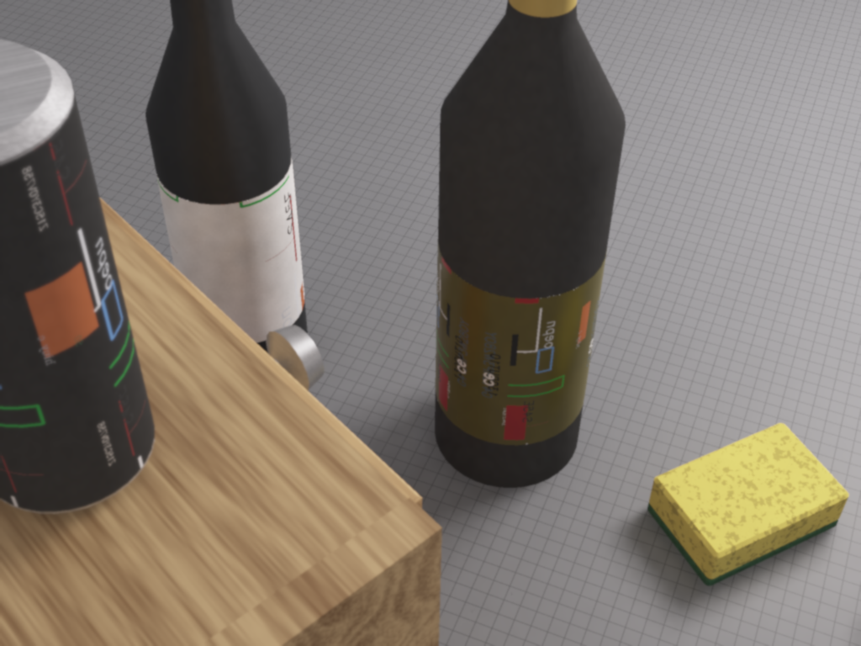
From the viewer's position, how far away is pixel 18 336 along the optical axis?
0.986 feet

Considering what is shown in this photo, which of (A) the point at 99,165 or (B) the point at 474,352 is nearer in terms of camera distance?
(B) the point at 474,352

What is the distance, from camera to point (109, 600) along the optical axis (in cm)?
33.7

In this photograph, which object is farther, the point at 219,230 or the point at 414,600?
the point at 219,230

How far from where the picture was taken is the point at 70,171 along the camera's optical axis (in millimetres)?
285

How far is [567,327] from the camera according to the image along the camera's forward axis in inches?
24.28

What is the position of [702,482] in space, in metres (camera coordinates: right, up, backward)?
(0.152, -0.089, -0.669)

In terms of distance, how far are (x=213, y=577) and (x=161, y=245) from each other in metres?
0.540

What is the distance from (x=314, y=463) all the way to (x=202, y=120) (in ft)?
0.979

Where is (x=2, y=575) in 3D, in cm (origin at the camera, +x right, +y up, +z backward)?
(-12.2, -7.2, -34.2)

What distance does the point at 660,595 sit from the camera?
0.653 metres

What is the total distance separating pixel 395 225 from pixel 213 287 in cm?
20.6

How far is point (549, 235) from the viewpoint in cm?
56.4

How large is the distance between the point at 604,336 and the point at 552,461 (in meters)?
0.125

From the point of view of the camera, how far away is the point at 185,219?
663 mm

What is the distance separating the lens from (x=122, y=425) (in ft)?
1.131
